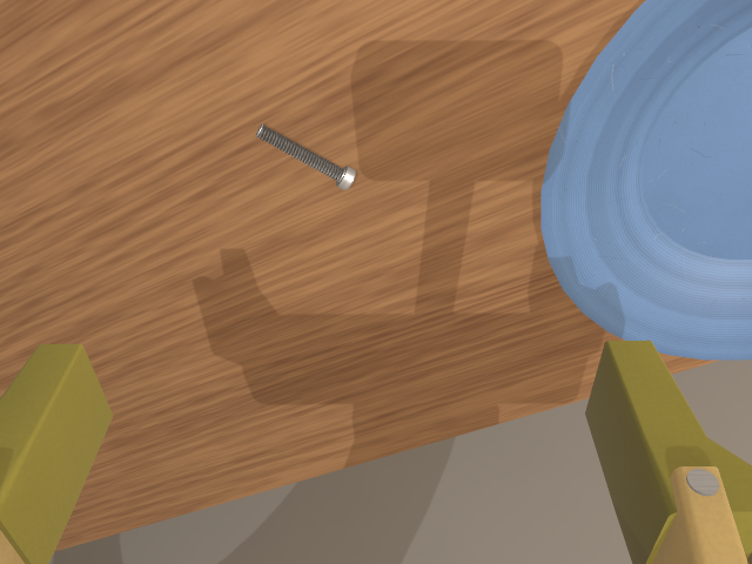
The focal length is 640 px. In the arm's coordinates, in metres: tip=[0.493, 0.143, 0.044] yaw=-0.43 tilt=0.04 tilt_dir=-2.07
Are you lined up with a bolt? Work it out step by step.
Bolt: pixel (308, 158)
Where the gripper would land: (360, 142)
Error right in the image: about -0.018 m
Error up in the image: about -0.003 m
Image right, in the arm's axes = (cos(yaw), sin(yaw)) = (cos(-0.43), sin(-0.43)) = (0.909, -0.417)
Image up, in the arm's axes = (-sin(yaw), cos(yaw)) = (0.417, 0.909)
Move = error right * image right + error up * image up = -0.018 * (0.909, -0.417) + (-0.003) * (0.417, 0.909) = (-0.018, 0.005) m
Goal = tip + move = (0.493, 0.143) + (-0.018, 0.005) = (0.475, 0.148) m
Distance to move = sqrt((-0.018)^2 + 0.005^2) = 0.019 m
Lined up (within 0.02 m)? 0.019 < 0.02, so yes
